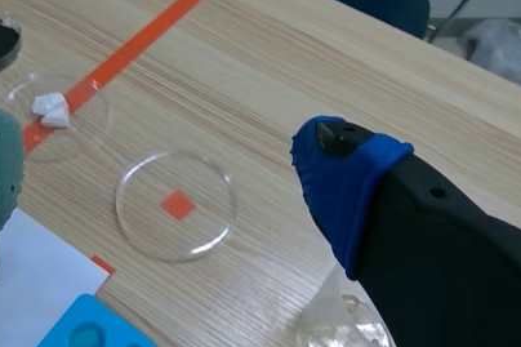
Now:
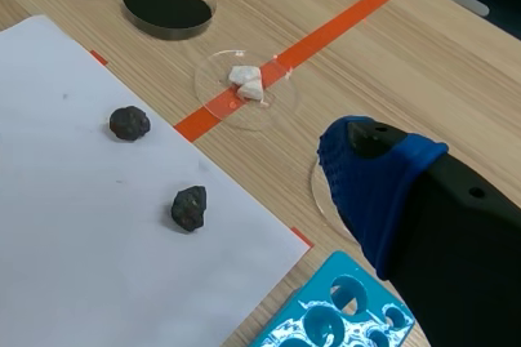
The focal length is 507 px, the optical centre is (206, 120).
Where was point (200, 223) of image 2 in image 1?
out of view
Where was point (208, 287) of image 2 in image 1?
[2, 337]
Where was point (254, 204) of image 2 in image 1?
[55, 240]
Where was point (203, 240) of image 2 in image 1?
out of view
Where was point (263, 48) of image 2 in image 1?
[74, 68]
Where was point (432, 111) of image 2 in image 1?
[250, 101]
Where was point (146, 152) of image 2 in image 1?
out of view
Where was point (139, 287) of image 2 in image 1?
out of view
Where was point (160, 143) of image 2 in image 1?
out of view
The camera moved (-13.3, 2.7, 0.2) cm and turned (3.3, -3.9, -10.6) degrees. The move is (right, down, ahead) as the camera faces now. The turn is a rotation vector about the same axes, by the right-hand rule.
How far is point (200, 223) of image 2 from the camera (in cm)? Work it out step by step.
Match in image 1: out of view, so can't triangulate
Depth ≈ 33.0 cm
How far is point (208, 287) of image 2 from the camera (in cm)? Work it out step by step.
Match in image 1: (2, 337)
Lens distortion: small
Without the rotation = (2, 337) rotated by (-3.3, 3.9, 10.6) degrees = (-2, 327)
Disparity in x = -2 − 208 = -210 px
Pixels from centre = -2 − 206 = -208 px
Depth = (focal length × move right − pixels from centre × move ahead) ÷ disparity = (507 × (-13.3) − (-208) × 0.2) ÷ (-210) = (-6743.1 − (-41.6)) ÷ (-210) = -6701.5 ÷ (-210) = 31.9 cm
